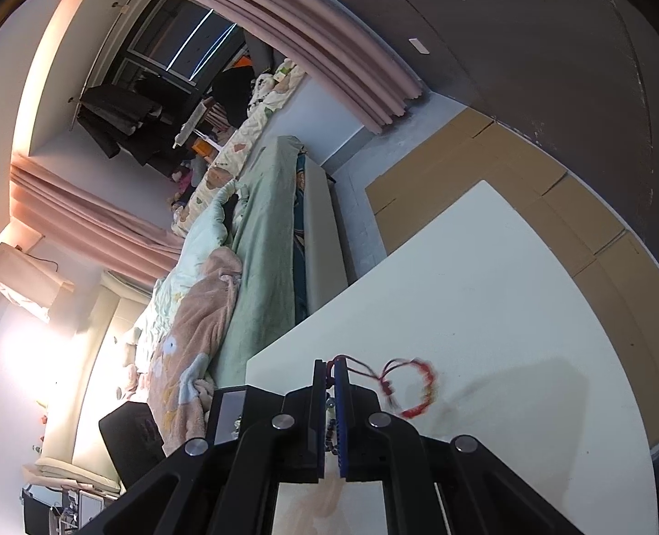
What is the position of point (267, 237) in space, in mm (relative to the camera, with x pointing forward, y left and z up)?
(773, 171, 85)

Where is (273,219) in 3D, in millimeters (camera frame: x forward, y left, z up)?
(860, 172, 152)

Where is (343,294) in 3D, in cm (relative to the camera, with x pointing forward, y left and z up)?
(34.9, -1.7, -3.3)

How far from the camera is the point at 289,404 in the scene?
93 millimetres

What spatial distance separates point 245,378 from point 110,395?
1873 mm

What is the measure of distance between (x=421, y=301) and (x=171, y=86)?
2.91 meters

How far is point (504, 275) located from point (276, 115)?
1.66m

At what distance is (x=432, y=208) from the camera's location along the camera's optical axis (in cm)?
95.9

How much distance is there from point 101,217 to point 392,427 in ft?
7.93

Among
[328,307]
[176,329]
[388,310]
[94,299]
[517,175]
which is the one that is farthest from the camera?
[94,299]

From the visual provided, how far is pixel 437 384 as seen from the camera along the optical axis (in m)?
0.20

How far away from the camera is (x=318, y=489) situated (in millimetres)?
220

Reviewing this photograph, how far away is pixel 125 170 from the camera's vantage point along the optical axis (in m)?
2.02

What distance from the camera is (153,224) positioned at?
1932mm

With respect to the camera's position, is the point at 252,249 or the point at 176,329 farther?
the point at 252,249

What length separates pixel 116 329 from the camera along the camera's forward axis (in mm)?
1928

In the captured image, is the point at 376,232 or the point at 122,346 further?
the point at 122,346

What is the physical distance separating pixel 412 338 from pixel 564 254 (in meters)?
0.58

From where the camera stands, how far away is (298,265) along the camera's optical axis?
82.8 centimetres

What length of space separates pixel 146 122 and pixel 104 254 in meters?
1.18

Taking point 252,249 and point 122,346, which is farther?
point 122,346

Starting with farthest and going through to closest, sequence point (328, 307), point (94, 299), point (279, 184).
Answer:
point (94, 299), point (279, 184), point (328, 307)

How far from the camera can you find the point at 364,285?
32.8 cm
